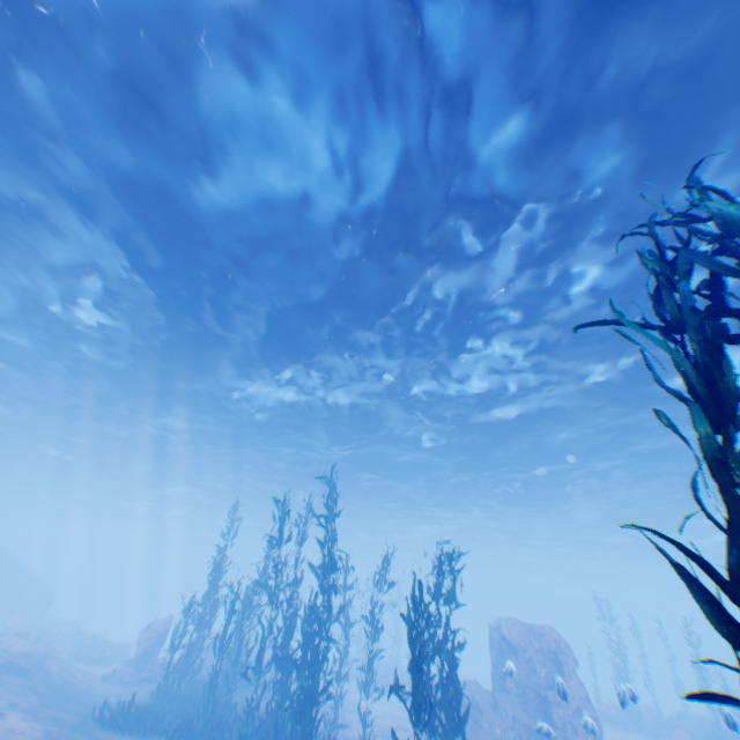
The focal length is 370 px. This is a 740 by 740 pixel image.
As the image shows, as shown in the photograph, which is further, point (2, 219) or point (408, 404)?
point (408, 404)

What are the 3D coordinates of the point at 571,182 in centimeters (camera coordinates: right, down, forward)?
(486, -452, 891)

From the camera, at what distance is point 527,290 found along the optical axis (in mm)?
11758

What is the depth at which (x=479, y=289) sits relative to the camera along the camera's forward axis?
469 inches

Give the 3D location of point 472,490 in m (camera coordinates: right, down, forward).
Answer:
(7.76, 9.16, 28.06)

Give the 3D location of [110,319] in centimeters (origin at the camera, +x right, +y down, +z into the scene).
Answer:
(-1065, -206, 1519)

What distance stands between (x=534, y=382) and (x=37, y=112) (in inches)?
700

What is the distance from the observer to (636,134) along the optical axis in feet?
26.1

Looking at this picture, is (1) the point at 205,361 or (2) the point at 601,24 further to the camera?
(1) the point at 205,361

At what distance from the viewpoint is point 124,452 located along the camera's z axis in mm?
28984

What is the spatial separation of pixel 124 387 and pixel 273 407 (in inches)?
319

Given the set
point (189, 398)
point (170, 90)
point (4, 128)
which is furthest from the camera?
point (189, 398)

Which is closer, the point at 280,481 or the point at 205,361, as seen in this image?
the point at 205,361

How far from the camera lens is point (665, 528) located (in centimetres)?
3106

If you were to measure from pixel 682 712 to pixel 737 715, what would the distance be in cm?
300

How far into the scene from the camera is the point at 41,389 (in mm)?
21156

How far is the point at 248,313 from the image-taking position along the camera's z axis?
14.0 m

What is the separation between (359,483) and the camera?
96.6 ft

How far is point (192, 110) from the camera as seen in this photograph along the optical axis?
845cm

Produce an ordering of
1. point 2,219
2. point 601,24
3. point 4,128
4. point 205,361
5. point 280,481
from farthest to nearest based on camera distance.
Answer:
point 280,481 → point 205,361 → point 2,219 → point 4,128 → point 601,24

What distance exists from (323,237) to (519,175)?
5424 mm

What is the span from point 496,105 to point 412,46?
2.07m

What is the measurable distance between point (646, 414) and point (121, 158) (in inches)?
859
